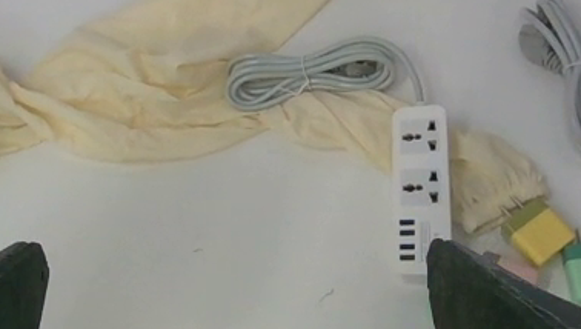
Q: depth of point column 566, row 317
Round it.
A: 0.10m
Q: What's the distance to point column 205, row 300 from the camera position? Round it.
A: 0.62m
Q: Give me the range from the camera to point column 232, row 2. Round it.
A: 0.76m
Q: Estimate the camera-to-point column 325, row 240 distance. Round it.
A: 0.62m
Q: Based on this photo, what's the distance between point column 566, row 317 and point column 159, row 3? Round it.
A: 0.72m
